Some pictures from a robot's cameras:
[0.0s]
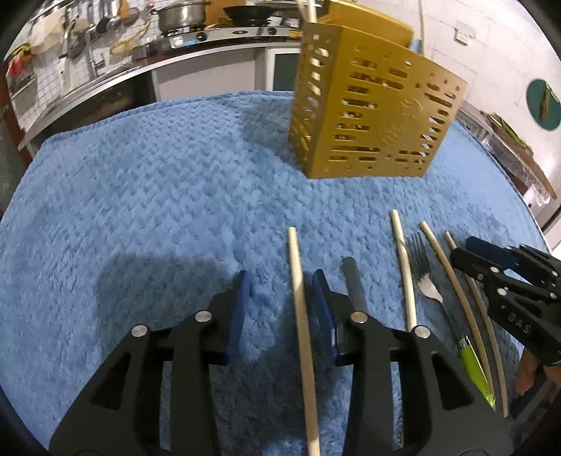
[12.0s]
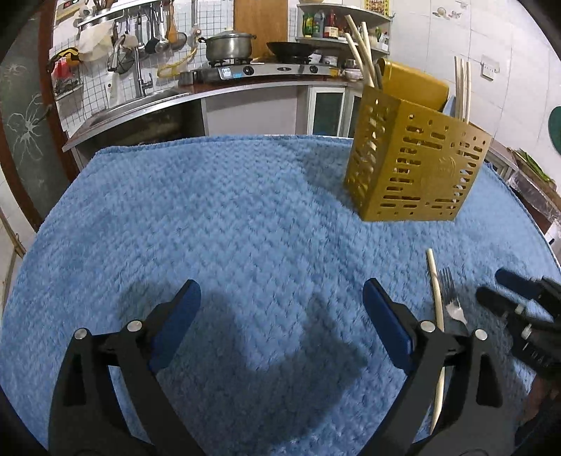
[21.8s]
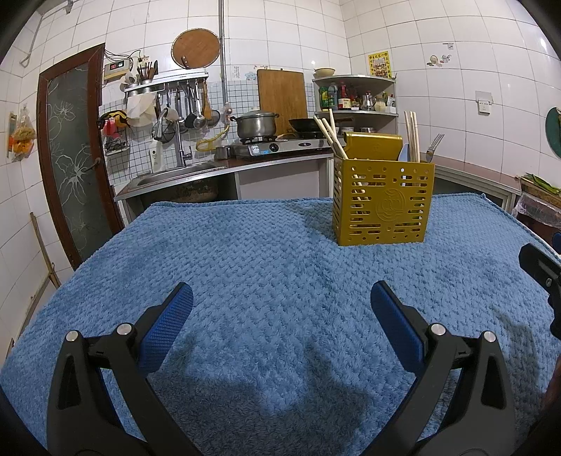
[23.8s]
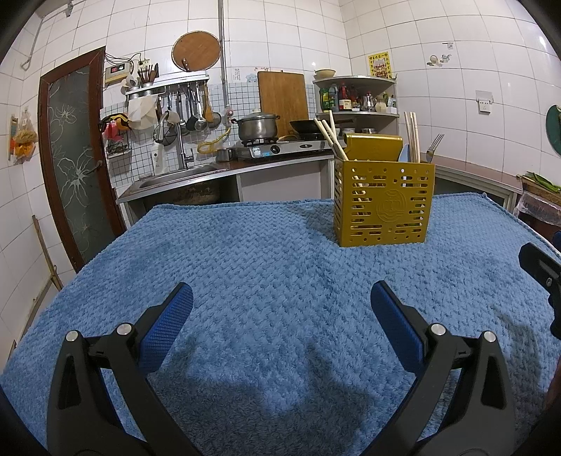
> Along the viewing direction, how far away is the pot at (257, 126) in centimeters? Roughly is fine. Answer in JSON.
{"answer_cm": 119}
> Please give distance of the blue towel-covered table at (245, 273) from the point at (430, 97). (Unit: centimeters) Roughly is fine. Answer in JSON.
{"answer_cm": 187}
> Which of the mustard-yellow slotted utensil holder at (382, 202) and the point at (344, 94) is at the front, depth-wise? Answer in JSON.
{"answer": "mustard-yellow slotted utensil holder at (382, 202)"}
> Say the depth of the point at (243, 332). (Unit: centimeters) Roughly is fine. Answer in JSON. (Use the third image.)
{"answer_cm": 19}
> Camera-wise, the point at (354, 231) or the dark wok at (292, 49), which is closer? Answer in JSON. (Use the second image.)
{"answer": "point at (354, 231)"}
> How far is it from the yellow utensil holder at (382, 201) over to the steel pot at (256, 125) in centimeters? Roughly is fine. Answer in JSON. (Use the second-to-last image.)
{"answer_cm": 109}
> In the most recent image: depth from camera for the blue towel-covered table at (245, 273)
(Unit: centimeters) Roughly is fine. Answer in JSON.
{"answer_cm": 28}
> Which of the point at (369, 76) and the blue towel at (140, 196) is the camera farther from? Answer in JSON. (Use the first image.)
{"answer": "blue towel at (140, 196)"}
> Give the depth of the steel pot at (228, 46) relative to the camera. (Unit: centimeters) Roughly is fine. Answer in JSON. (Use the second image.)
{"answer_cm": 77}
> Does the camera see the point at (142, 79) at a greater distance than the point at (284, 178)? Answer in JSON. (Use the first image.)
{"answer": true}
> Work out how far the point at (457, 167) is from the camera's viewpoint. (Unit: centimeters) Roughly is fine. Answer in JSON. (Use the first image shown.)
{"answer_cm": 25}
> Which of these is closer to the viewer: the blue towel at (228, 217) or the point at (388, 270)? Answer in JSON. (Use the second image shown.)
{"answer": "point at (388, 270)"}
